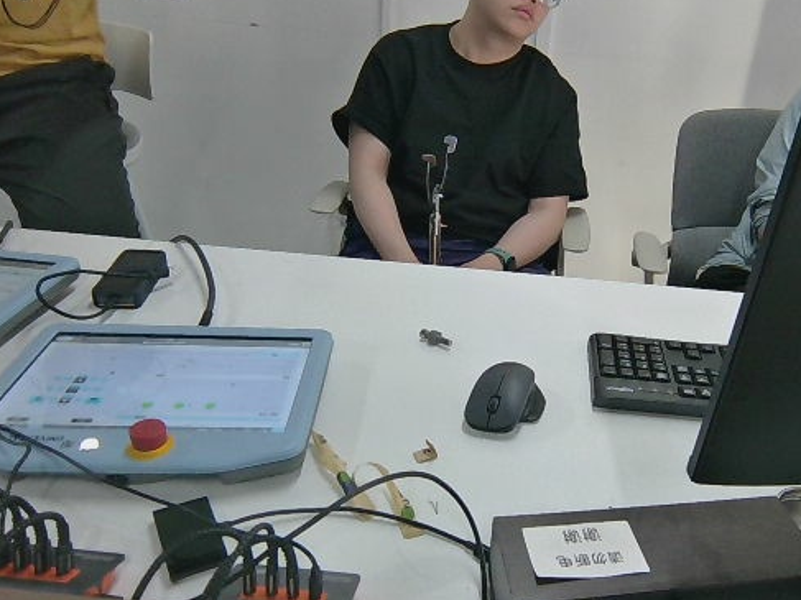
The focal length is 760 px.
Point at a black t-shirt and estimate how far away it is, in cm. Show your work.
Position in the image: (509, 112)
Edge pixels: (414, 29), (510, 223)
Size in pixels = √((510 - 414)² + (223 - 29)²) = 216 px
Physical size ≈ 39.5 cm
Depth = focal length · physical size / size in pixels = 760 · 39.5 / 216 = 139.0 cm
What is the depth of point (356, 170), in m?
1.421
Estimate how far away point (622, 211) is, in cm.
233.7
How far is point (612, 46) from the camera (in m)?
2.103
